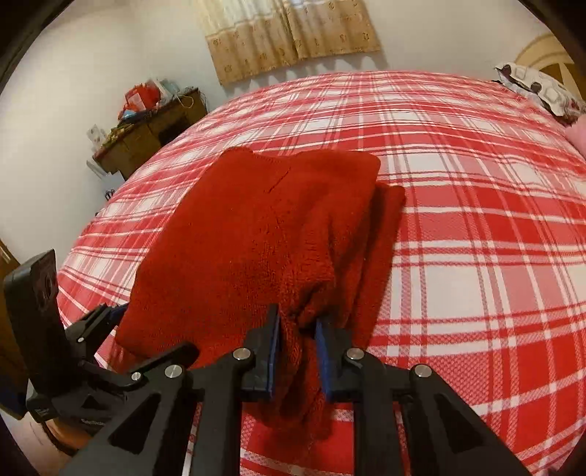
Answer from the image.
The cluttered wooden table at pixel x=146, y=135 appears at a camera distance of 137.6 centimetres.
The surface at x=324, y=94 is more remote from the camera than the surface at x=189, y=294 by 40.9 centimetres.
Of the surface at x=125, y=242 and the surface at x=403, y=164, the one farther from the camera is the surface at x=125, y=242.
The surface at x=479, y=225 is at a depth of 14.9 centimetres.
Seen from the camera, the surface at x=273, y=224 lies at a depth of 14.4 centimetres.
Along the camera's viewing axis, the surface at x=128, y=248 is 29.8 centimetres out.
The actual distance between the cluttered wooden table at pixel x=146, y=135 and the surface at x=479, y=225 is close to 208.5 centimetres.
